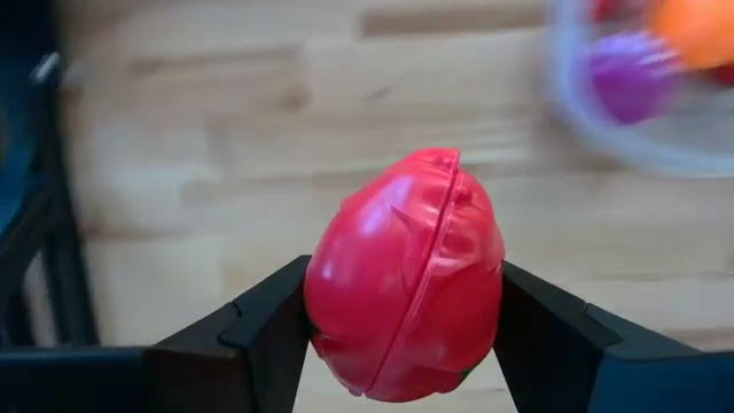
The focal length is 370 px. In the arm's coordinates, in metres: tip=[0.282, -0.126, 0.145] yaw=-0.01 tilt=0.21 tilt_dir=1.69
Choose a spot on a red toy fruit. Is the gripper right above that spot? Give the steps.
Red toy fruit: pixel (404, 275)
Going straight down, the gripper lands at: (403, 274)
Gap right in the picture ~ -0.002 m
Gap up in the picture ~ 0.010 m
Picture right, in the arm's axes = (cos(yaw), sin(yaw)) = (cos(-0.01), sin(-0.01)) = (1.000, -0.010)
Picture up, in the arm's axes = (-sin(yaw), cos(yaw)) = (0.010, 1.000)
Move = gap right * picture right + gap up * picture up = -0.002 * (1.000, -0.010) + 0.010 * (0.010, 1.000) = (-0.002, 0.010) m
New position = tip + move = (0.282, -0.126) + (-0.002, 0.010) = (0.280, -0.116) m
Length of the move = sqrt((-0.002)**2 + 0.010**2) = 0.010 m
Lined up (within 0.02 m)? 0.010 < 0.02, so yes
